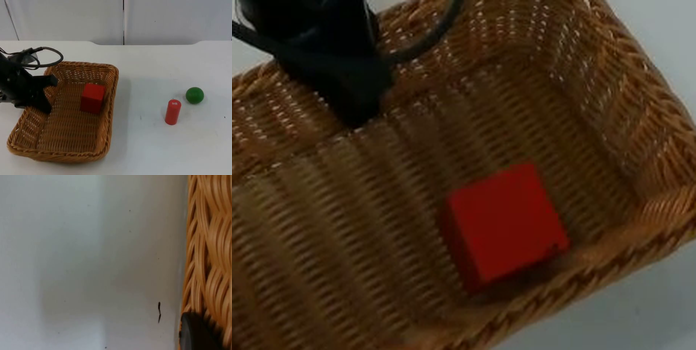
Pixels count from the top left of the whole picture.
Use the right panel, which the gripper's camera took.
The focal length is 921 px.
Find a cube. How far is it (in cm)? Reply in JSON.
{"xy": [502, 222], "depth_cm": 46.9}
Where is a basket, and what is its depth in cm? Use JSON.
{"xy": [643, 95], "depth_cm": 51.5}
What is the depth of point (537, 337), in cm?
51.1
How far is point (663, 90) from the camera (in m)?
0.508
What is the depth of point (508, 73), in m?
0.571
